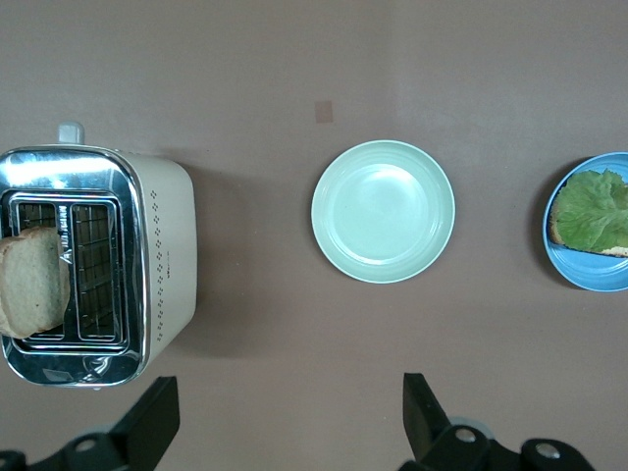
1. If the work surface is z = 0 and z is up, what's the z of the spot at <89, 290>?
approx. 15.8 cm
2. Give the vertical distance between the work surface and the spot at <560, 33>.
approx. 0.0 cm
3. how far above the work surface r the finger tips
approx. 39.7 cm
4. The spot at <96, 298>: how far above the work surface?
approx. 14.8 cm
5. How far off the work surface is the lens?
approx. 55.1 cm
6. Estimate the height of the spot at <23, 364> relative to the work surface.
approx. 18.3 cm
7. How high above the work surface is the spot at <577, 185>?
approx. 3.0 cm
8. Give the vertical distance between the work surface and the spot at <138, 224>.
approx. 17.9 cm
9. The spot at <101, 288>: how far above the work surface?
approx. 13.6 cm
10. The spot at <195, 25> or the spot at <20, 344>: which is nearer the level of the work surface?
the spot at <195, 25>
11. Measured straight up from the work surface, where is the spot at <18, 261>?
approx. 20.8 cm
